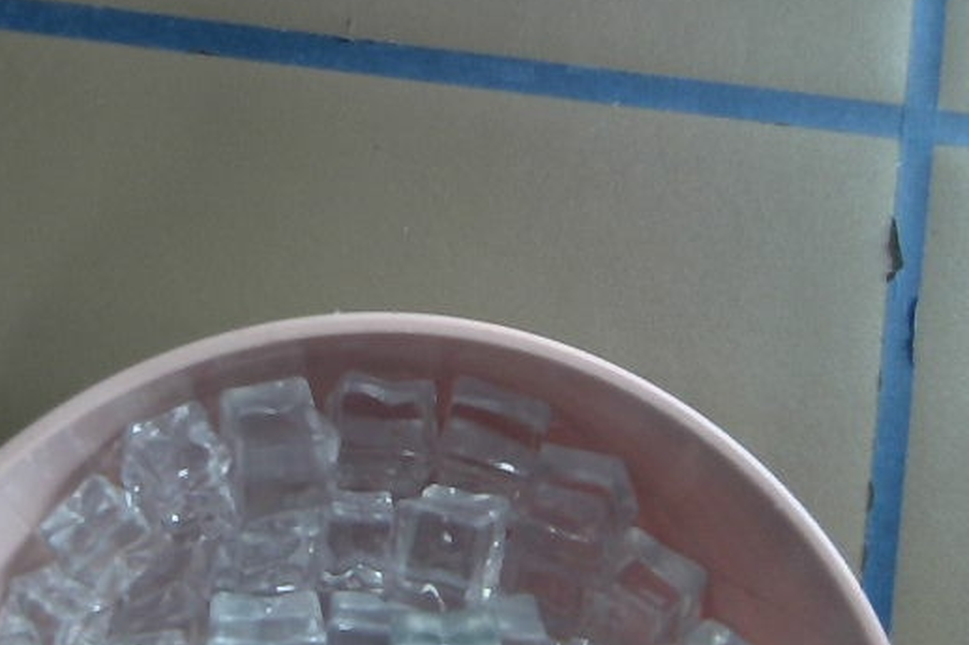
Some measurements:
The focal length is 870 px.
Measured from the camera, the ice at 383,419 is 20.1 cm away.
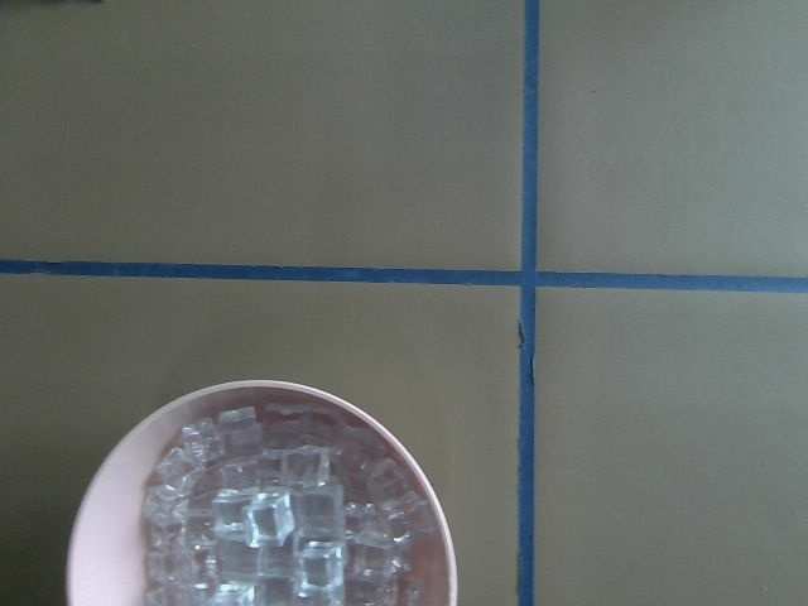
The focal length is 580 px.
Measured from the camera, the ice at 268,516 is 33.5 cm away.
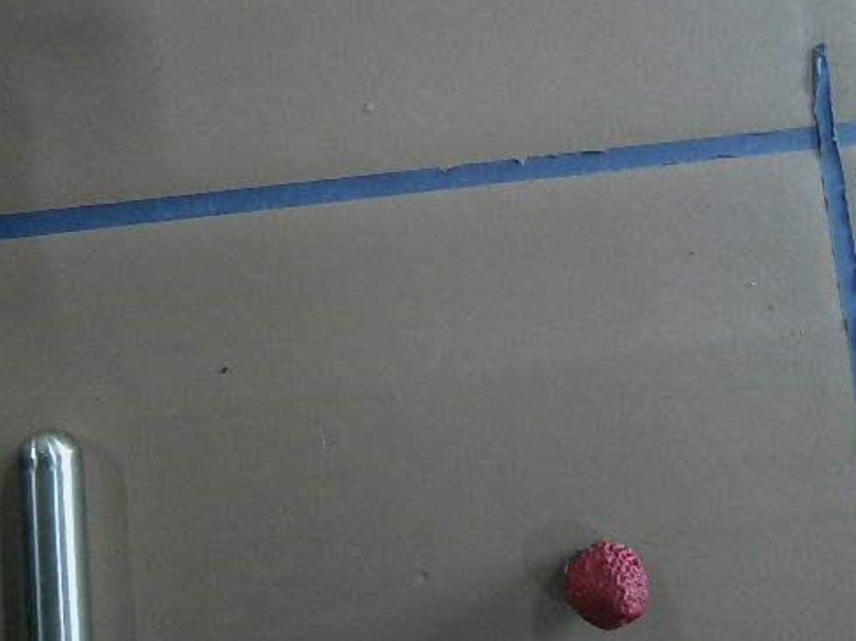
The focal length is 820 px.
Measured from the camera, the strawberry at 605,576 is 30.6 cm away.
